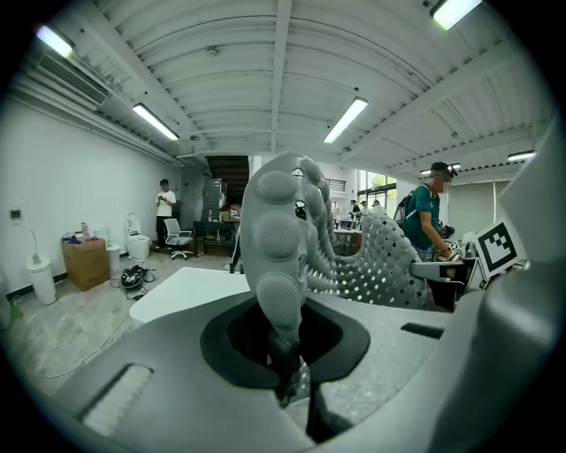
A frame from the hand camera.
As for pixel (311,143) and pixel (240,274), the farther away is pixel (311,143).
Relative to the camera, pixel (215,160) sits at a depth of 3.56m.
The estimated depth of pixel (327,146) from the camera is 2.94m.
Pixel (231,217) sits 3.03m from the camera.
Pixel (217,287) lies at roughly 0.85m from the camera.
